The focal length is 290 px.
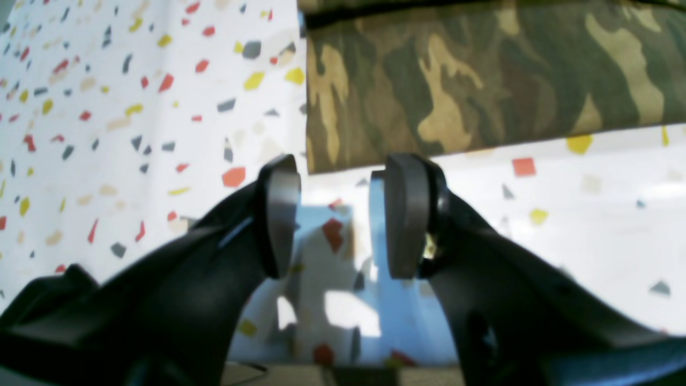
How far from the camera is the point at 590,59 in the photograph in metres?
0.128

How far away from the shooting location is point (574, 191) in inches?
4.76

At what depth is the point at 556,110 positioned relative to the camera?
12.6 cm

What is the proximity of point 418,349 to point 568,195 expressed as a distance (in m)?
0.089

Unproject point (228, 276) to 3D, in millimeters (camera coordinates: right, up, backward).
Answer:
(-32, -21, -76)

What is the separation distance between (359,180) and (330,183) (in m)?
0.014

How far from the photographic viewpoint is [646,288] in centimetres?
10.8

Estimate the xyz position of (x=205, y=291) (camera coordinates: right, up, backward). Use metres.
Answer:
(-0.034, -0.022, -0.068)

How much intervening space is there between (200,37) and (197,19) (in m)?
0.015

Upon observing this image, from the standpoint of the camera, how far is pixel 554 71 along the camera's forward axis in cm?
13.0

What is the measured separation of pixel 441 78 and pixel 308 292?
118 mm

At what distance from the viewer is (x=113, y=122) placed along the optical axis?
181 millimetres

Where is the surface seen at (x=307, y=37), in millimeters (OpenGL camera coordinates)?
(-23, 89, -163)

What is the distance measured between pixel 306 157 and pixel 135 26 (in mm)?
167

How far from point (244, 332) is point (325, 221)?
6.2 cm

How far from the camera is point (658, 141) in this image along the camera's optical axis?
11.9cm

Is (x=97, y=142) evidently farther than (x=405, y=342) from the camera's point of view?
Yes

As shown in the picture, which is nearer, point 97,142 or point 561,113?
point 561,113

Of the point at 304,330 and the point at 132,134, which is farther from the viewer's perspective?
the point at 132,134

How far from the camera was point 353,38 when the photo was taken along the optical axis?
155mm

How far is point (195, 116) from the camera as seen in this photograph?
0.555ft
